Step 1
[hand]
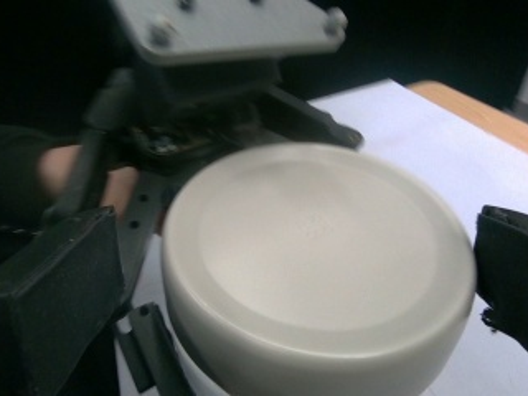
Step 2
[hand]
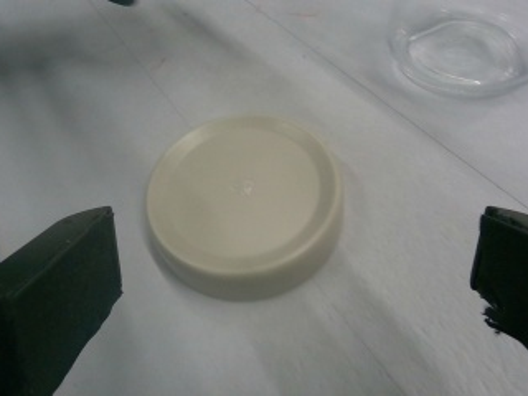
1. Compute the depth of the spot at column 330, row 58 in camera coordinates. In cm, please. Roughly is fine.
22 cm
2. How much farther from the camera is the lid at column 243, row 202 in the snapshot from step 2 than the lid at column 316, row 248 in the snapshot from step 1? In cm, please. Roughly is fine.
4 cm
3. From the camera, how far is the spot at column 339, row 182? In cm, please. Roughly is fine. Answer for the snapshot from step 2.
14 cm
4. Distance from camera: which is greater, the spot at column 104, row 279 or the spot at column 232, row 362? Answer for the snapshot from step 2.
the spot at column 232, row 362
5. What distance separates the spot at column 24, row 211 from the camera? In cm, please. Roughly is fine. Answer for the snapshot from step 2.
17 cm
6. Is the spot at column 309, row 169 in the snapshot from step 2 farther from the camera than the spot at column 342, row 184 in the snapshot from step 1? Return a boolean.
true
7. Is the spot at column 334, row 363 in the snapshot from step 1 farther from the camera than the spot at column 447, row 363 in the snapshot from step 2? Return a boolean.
false
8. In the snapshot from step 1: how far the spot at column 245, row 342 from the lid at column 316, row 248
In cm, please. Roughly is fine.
3 cm
